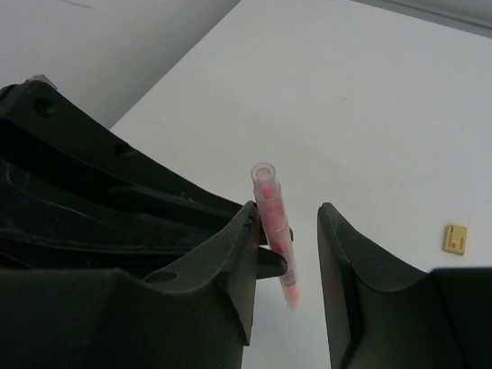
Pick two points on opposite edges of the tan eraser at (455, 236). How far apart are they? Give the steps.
Actual size ≈ 3.3 cm
Opposite edges: (453, 253), (457, 225)
Size in pixels = √((457 − 453)² + (253 − 225)²) = 28 px
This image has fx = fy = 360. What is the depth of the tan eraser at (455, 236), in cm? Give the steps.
Distance from the camera = focal length × actual size / size in pixels = 360 × 3.3 / 28 = 42.4 cm
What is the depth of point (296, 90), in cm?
60.2
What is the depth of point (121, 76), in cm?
72.9
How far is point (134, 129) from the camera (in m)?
0.640
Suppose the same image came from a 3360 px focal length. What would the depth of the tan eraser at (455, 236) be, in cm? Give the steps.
Distance from the camera = focal length × actual size / size in pixels = 3360 × 3.3 / 28 = 396.0 cm
